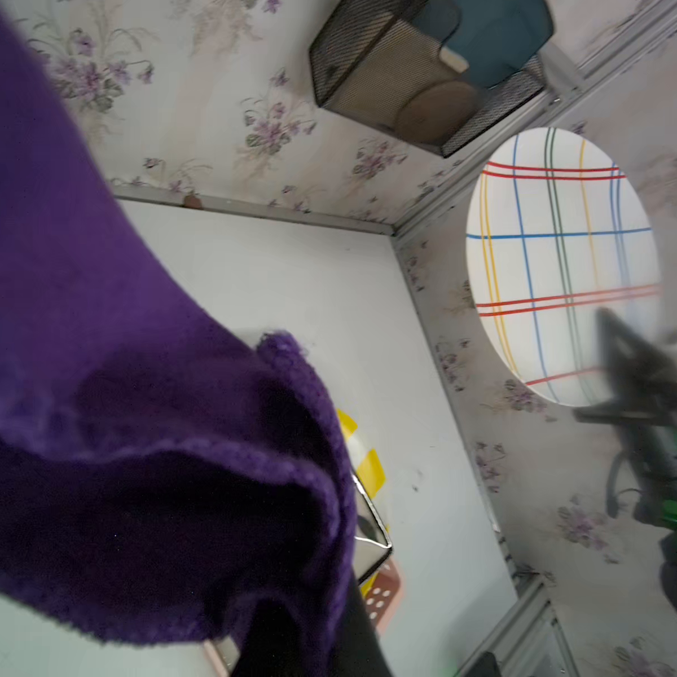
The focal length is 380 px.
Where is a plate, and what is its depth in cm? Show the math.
Position in the image: (560, 243)
Edge pixels: (540, 128), (585, 404)
Apparent span = sqrt((585 - 540)^2 + (404 - 128)^2) = 280 px
Actual span: about 25.5 cm
Distance from the camera = focal length * actual span / apparent span = 380 * 25.5 / 280 = 34.6 cm
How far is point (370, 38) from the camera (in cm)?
36.2
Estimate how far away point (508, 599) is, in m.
0.669
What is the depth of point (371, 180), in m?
0.734
